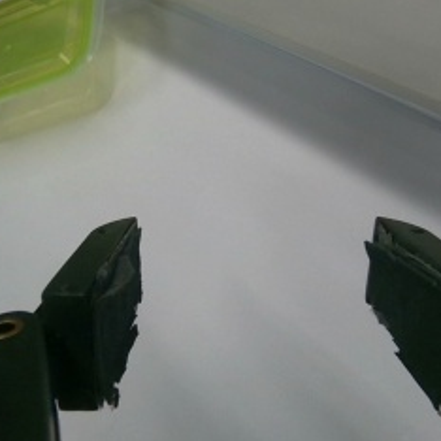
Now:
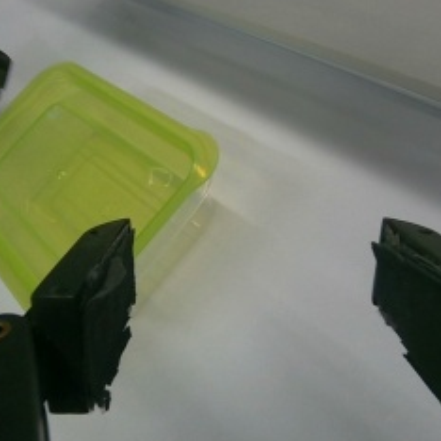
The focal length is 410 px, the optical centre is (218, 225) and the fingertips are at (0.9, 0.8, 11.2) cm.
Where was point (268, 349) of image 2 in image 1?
[261, 350]
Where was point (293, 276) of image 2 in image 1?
[287, 278]
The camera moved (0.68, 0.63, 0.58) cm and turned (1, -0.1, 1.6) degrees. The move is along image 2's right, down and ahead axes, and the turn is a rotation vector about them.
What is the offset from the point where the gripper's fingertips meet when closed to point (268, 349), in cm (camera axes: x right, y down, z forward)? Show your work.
In image 1: (261, 350)
Lens distortion: small
With the camera's turn undone = (261, 350) rotated by (-1, 0.1, -1.6) degrees = (266, 357)
Shift in y = 357 - 349 = 8 px, too small to triangulate
Depth by eye ~ 19.0 cm
Right of the camera = (x - centre x) * depth / focal length = (268 - 218) * 19.0 / 410 = 2.3 cm
Down from the camera = (y - centre y) * depth / focal length = (349 - 225) * 19.0 / 410 = 5.7 cm
Offset = (right, down, depth) - fingertips = (2.3, 5.7, 19.0) - (0.9, 0.8, 11.2) = (1.4, 4.9, 7.8) cm
If I closed now, would that point be between the fingertips? no
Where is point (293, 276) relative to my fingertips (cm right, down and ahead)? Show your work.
In image 1: (287, 278)
Lens distortion: small
With the camera's turn undone = (287, 278) rotated by (-1, 0.1, -1.6) degrees = (289, 283)
Shift in y = 283 - 276 = 7 px, too small to triangulate
Depth by eye ~ 20.0 cm
Right of the camera = (x - centre x) * depth / focal length = (293 - 218) * 20.0 / 410 = 3.7 cm
Down from the camera = (y - centre y) * depth / focal length = (276 - 225) * 20.0 / 410 = 2.5 cm
Offset = (right, down, depth) - fingertips = (3.7, 2.5, 20.0) - (0.9, 0.8, 11.2) = (2.8, 1.7, 8.8) cm
If I closed now, would that point be between the fingertips? no
